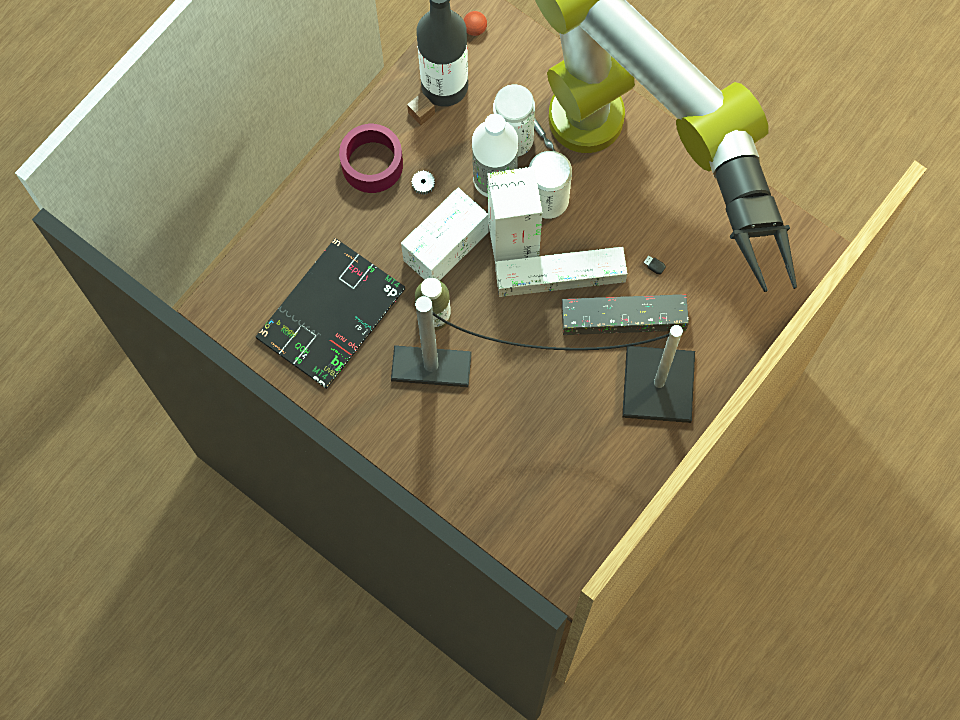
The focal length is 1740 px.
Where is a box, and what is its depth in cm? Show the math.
Pixel: (561, 271)
Edges: (497, 279), (625, 264)
Apparent size = sqrt((625 - 497)^2 + (279 - 264)^2) = 129 px
Actual size: about 19.8 cm
Distance from the camera = focal length * actual size / apparent size = 1740 * 19.8 / 129 = 267.1 cm
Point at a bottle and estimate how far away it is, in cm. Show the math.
Pixel: (493, 150)
Edges: (472, 155), (517, 155)
Apparent size = 517 - 472 = 45 px
Actual size: about 6.8 cm
Distance from the camera = focal length * actual size / apparent size = 1740 * 6.8 / 45 = 262.9 cm
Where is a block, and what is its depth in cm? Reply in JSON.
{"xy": [421, 108], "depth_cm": 276.7}
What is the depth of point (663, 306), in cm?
266.3
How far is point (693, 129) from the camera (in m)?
2.50
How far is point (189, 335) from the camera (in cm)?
208.5
